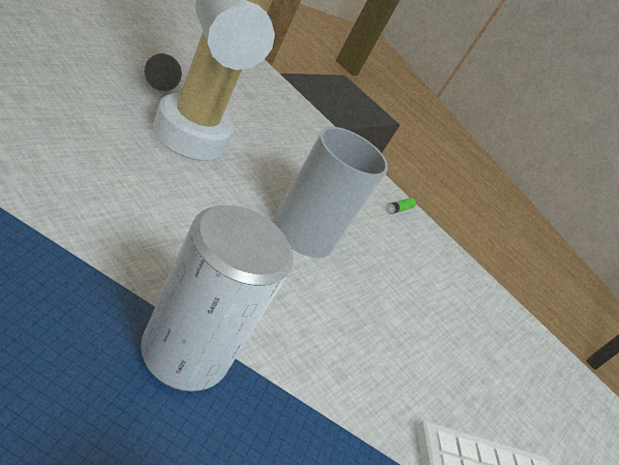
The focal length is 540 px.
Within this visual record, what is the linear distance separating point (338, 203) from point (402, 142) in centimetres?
226.6

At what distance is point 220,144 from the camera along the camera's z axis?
0.572m

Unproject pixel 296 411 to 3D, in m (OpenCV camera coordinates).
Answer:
(-0.010, 0.133, 0.400)

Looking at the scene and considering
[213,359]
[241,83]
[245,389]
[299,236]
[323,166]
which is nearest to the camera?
[213,359]

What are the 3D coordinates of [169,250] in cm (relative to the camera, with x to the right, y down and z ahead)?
(-12.0, 1.5, 46.1)

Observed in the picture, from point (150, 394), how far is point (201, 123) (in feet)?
0.987

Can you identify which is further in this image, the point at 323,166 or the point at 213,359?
the point at 323,166

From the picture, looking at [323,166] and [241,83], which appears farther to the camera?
[241,83]

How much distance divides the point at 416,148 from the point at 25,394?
2.544 meters

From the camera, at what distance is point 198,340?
332 millimetres

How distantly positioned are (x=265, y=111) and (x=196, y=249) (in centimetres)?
45.9

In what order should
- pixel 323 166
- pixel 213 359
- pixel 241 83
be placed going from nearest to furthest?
pixel 213 359 < pixel 323 166 < pixel 241 83

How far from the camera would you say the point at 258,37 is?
1.639ft

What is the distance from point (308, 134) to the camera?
29.01 inches

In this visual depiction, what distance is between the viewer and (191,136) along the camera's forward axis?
54.9 centimetres

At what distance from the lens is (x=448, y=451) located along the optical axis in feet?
1.365

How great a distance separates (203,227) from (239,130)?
370 mm

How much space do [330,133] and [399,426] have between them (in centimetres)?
27.4

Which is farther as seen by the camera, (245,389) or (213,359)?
(245,389)

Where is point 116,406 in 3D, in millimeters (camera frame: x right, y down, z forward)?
(-123, 111, 341)

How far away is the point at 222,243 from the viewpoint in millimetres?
310

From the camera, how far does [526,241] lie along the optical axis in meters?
2.496

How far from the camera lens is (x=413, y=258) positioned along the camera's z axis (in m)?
0.629
